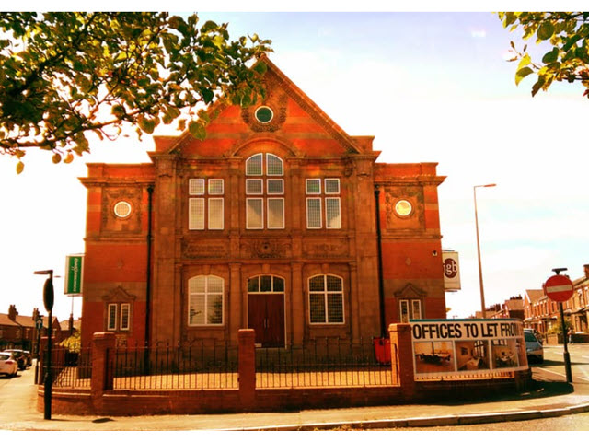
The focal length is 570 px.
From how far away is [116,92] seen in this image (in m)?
8.54

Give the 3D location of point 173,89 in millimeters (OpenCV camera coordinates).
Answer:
(-1785, -1934, 8383)

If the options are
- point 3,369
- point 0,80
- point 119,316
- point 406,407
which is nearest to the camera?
point 0,80

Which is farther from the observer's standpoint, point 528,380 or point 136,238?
point 136,238

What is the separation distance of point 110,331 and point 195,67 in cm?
1952

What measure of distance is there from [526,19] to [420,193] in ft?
63.9

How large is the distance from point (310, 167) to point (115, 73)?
18528 millimetres

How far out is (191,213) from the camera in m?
26.0

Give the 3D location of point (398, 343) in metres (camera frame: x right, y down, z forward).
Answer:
(2.86, 3.34, 15.55)

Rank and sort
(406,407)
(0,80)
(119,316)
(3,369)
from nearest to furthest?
(0,80), (406,407), (119,316), (3,369)

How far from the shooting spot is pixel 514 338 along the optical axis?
55.6 feet

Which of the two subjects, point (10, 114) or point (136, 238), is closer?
point (10, 114)

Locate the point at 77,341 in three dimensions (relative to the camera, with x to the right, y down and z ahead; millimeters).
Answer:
(-13598, 7535, 35656)

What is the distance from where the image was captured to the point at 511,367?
16.5 m

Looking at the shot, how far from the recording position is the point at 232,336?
24.6 meters

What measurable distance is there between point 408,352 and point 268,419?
14.4ft

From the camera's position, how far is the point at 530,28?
8.15 meters

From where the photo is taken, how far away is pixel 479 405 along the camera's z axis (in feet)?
46.9

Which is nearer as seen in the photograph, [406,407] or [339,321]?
[406,407]

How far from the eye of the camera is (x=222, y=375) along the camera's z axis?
20.0 m

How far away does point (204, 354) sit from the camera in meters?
24.2

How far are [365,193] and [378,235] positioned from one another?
203 centimetres

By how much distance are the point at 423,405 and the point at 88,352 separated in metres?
10.5
